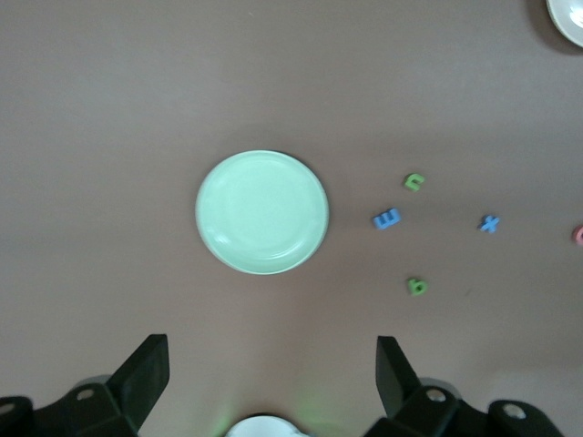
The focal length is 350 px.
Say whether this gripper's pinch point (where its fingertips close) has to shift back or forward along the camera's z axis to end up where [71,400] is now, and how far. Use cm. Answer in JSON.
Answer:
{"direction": "back", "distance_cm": 6.2}

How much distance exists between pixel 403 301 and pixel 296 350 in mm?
213

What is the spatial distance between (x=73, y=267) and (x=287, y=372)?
1.392ft

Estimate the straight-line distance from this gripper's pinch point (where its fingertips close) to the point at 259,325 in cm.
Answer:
48.9

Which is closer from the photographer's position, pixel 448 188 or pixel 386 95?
pixel 386 95

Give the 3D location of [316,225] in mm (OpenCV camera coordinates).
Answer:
(35, 5, 564)

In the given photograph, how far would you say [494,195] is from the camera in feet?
1.87

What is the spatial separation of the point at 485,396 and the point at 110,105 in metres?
0.85

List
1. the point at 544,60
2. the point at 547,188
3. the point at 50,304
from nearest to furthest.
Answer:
1. the point at 544,60
2. the point at 547,188
3. the point at 50,304

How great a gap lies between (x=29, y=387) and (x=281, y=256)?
55.4cm

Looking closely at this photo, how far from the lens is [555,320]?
0.64 metres

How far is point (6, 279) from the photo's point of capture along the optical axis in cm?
60.1

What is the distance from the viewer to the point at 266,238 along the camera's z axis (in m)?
0.58

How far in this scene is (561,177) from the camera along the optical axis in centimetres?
56.3

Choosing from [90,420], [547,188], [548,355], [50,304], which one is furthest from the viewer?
[548,355]

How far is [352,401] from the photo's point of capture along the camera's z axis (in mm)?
686

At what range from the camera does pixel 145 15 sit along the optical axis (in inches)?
19.19

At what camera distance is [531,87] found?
52.3 centimetres

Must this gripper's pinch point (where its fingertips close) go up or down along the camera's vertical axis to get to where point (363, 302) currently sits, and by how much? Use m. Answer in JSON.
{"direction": "down", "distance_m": 0.080}

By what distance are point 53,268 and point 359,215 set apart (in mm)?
525

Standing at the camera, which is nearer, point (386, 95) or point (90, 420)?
point (90, 420)

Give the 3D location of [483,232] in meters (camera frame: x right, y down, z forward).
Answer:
(0.316, 0.017, 0.588)

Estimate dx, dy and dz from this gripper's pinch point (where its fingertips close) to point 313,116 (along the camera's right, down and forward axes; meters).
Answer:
(0.040, -0.221, 0.367)

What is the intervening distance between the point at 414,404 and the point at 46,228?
2.133ft

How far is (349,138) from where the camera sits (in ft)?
1.78

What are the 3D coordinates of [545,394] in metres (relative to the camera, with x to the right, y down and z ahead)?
(0.494, 0.340, 0.690)

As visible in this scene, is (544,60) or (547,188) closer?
(544,60)
